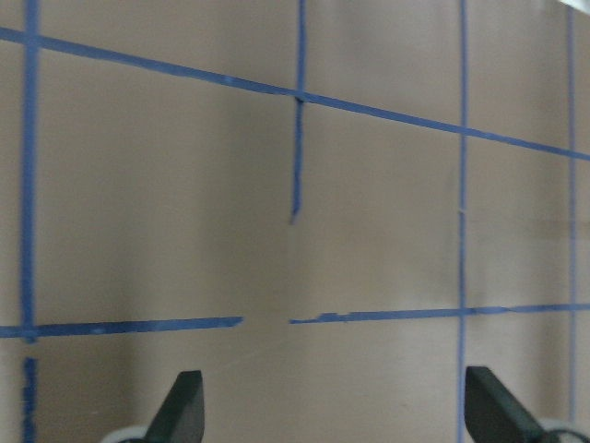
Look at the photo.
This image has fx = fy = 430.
From the viewpoint of this photo, point x=408, y=82 is 51.3 cm away.
Between point x=329, y=203 and point x=236, y=305, the distance is 14.8 cm.
Point x=239, y=424 appears at a camera distance of 43.1 cm.
The picture puts point x=85, y=232 at a depth of 37.2 cm.
Taking depth into account, point x=11, y=210 and point x=408, y=82 are 43.3 cm apart.
Between point x=329, y=203 and point x=11, y=210, the lens is nearest to point x=11, y=210.
The camera sees point x=236, y=305 at a depth of 42.8 cm.
The distance separating point x=85, y=232 and point x=239, y=424 is roughly 24.0 cm.
